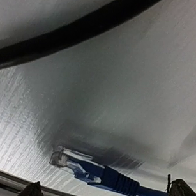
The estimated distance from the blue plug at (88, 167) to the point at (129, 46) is 0.055 m.
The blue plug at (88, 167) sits 0.091 m from the camera.
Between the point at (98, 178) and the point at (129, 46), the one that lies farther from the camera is the point at (98, 178).
